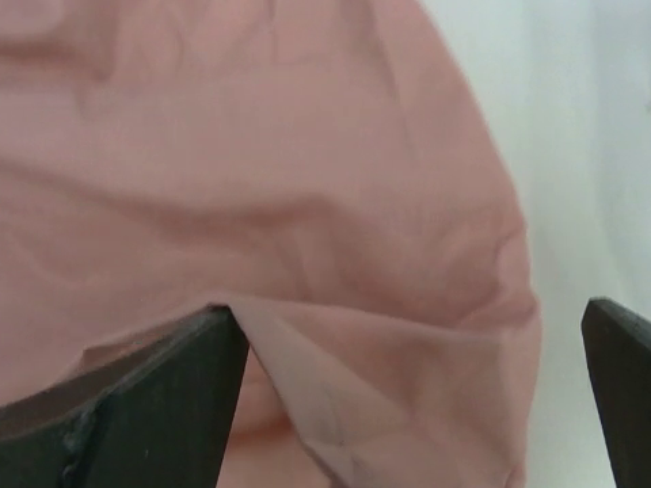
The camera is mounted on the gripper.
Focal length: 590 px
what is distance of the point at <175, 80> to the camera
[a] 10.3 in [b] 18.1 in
a
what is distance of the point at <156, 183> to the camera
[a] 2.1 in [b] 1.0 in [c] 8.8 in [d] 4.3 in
c
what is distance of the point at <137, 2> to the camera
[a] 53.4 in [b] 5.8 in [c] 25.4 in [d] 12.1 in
d
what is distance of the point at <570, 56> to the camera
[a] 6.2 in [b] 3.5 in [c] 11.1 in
c
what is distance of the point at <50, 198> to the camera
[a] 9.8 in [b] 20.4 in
a
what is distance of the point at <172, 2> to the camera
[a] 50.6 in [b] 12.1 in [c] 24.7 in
b
